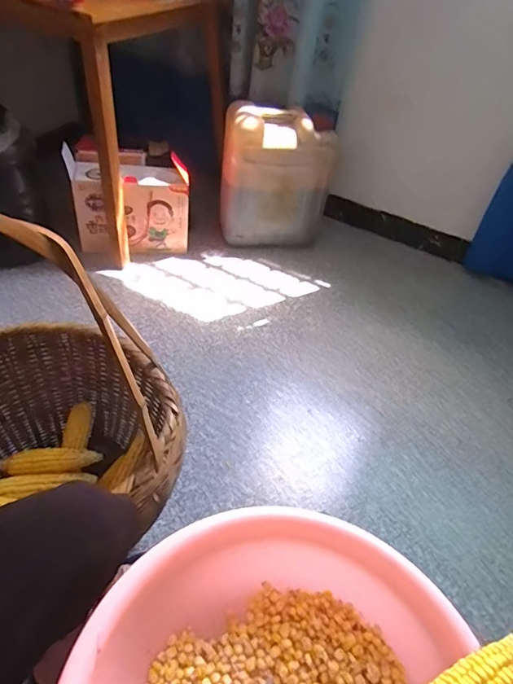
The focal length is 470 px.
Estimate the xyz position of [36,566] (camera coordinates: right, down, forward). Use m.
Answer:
(-0.170, 0.174, 0.365)

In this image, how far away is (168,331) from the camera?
1256 mm

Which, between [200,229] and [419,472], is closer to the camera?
[419,472]

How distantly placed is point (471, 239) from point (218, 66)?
104.6cm

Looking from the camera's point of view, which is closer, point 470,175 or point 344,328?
point 344,328

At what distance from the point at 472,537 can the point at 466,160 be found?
1.216 m

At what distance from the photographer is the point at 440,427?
1.135 m

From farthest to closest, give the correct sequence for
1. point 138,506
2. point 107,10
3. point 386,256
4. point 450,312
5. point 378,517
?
1. point 386,256
2. point 450,312
3. point 107,10
4. point 378,517
5. point 138,506

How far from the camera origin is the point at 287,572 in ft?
1.582

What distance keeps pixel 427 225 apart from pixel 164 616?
5.104ft

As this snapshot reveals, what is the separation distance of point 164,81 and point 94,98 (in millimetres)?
422

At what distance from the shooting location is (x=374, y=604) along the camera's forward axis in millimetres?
486

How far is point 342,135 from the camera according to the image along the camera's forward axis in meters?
1.653

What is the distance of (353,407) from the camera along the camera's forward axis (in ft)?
3.725

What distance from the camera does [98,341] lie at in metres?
0.871

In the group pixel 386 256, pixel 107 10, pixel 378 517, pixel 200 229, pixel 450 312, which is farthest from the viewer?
pixel 200 229

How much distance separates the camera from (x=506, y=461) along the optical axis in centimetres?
108.0

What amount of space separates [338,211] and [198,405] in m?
1.023

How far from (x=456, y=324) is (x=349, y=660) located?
1.201 metres

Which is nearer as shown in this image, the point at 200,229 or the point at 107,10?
the point at 107,10

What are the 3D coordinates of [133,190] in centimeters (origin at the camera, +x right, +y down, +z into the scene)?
(-34.9, -43.0, 134.2)

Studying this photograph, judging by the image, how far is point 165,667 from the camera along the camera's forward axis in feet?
1.368

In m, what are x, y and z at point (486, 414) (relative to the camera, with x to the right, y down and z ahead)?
(0.574, 0.180, 1.177)
